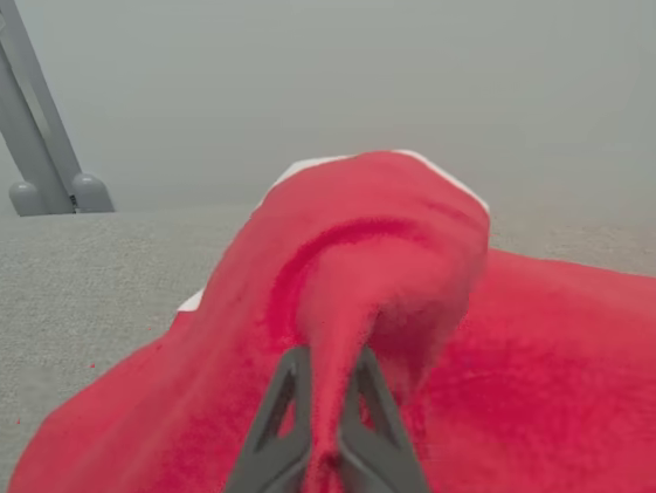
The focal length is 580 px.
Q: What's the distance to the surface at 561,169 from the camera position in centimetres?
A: I'd estimate 63.7 cm.
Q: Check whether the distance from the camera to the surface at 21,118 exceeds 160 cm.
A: No.
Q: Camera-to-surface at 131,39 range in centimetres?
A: About 61.0 cm from the camera.
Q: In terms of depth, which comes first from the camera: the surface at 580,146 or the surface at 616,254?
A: Pretty sure it's the surface at 616,254.
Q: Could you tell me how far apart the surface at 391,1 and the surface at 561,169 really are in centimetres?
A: ~25.1 cm
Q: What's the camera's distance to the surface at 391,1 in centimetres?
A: Roughly 56.6 cm from the viewpoint.
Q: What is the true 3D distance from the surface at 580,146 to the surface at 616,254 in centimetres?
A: About 31.5 cm apart.
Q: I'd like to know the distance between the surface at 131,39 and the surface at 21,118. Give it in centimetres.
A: They're about 16.7 cm apart.
